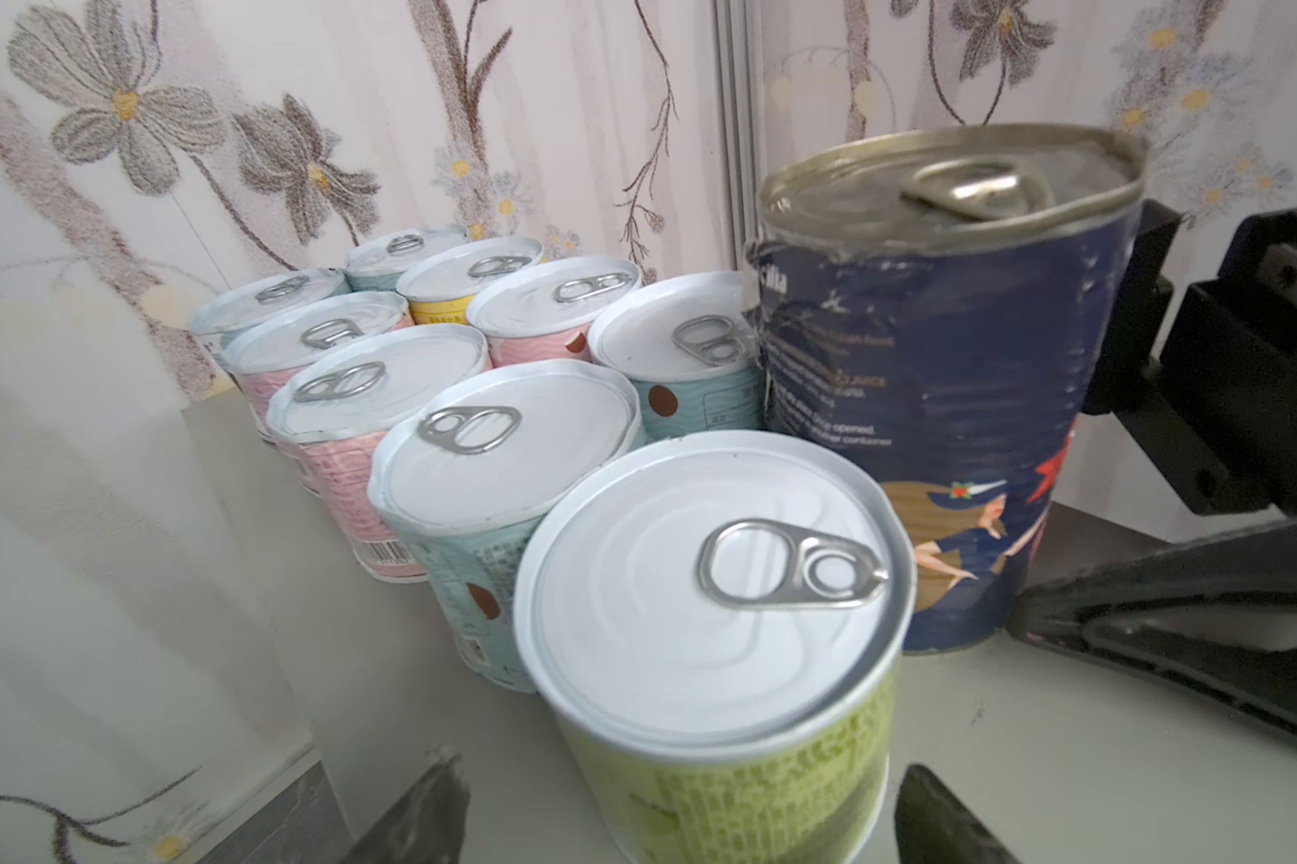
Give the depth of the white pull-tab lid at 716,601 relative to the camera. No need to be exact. The depth is 9 centimeters.
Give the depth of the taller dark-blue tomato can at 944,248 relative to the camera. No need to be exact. The depth is 8 centimeters.
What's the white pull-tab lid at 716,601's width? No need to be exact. roughly 7 centimeters
